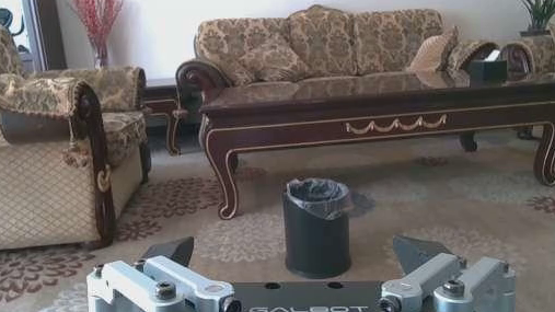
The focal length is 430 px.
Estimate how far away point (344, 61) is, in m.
3.560
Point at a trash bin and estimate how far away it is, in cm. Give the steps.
Pixel: (318, 205)
Edges: (285, 228), (347, 228)
Size in pixels = 347 - 285 = 62 px
Physical size: about 20.3 cm
Depth = focal length * physical size / size in pixels = 430 * 20.3 / 62 = 140.8 cm
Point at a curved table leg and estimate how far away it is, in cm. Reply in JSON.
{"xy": [469, 142], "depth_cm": 269.6}
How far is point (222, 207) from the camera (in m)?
1.939
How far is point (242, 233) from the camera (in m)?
1.765
